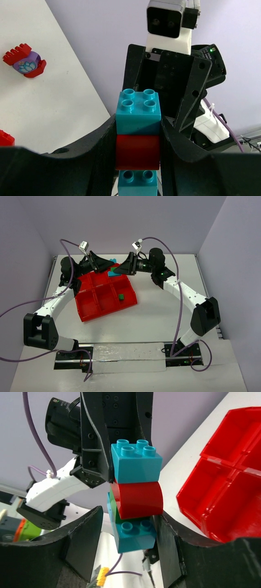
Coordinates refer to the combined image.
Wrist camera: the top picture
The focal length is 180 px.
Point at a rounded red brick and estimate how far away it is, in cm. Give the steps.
Pixel: (137, 151)
Edges: (137, 135), (137, 169)
Span in pixels = 169 - 135 = 34 px
Physical span ≈ 2.3 cm
Depth = focal length * physical span / span in pixels = 180 * 2.3 / 34 = 12.2 cm
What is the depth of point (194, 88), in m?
0.193
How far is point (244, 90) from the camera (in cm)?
78.8
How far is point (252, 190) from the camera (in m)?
0.030
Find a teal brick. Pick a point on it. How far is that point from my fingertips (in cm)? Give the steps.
Where the fingertips would meet: pixel (138, 116), depth ≈ 14.9 cm
Teal brick: pixel (137, 183), depth ≈ 13.2 cm
Ahead = object depth - fingertip depth = 13.2 - 14.9 = -1.7 cm
Right of the fingertips ≈ 0.0 cm
Down from the fingertips ≈ 4.8 cm
Straight-line distance = sqrt(ahead^2 + right^2 + down^2) = sqrt((-1.7)^2 + 0.0^2 + 4.8^2) = 5.1 cm
